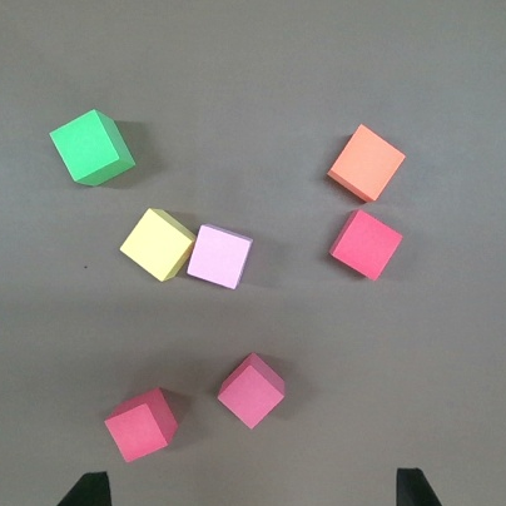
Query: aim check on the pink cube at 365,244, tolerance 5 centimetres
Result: No
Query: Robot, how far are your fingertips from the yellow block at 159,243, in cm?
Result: That's about 43.8 centimetres.
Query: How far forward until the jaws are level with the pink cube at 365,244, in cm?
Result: The pink cube at 365,244 is 40.4 centimetres ahead.
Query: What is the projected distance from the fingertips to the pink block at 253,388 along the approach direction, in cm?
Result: Around 41.4 centimetres to go.
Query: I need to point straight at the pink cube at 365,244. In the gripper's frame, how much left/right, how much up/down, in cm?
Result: The sideways and vertical offset from the gripper's axis to the pink cube at 365,244 is 10.5 centimetres right and 8.0 centimetres up.
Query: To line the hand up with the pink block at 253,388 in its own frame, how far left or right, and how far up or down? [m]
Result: In the gripper's own frame, pointing the fingers straight at the pink block at 253,388 calls for a shift of 0.024 metres left and 0.093 metres down.
